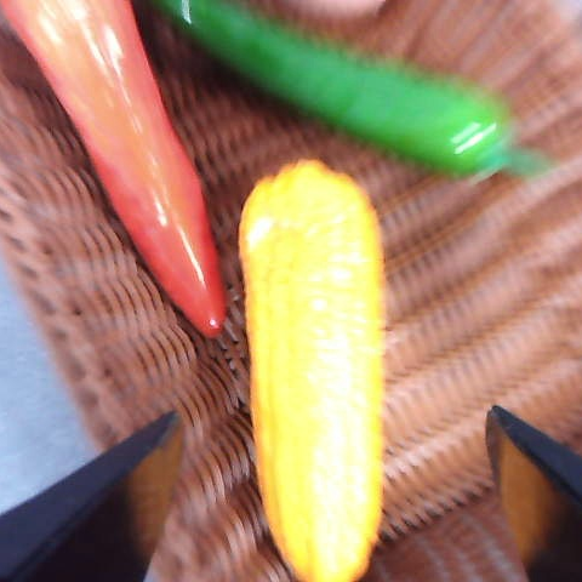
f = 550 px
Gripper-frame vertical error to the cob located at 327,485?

Down: 4.4 centimetres.

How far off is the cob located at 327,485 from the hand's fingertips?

About 5.5 centimetres.

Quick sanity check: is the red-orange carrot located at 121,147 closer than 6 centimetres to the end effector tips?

No.

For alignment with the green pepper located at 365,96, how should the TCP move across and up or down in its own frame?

Right: 1.0 centimetres and up: 6.7 centimetres.

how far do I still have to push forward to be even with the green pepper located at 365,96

About 11.6 centimetres.

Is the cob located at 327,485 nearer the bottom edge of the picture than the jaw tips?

Yes.

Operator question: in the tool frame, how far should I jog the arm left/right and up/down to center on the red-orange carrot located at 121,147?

Left: 7.6 centimetres and up: 5.1 centimetres.

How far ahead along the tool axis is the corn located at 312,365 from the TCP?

About 4.9 centimetres.

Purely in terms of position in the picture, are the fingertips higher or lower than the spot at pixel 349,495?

Higher.

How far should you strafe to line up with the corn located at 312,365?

Left: 0.9 centimetres.

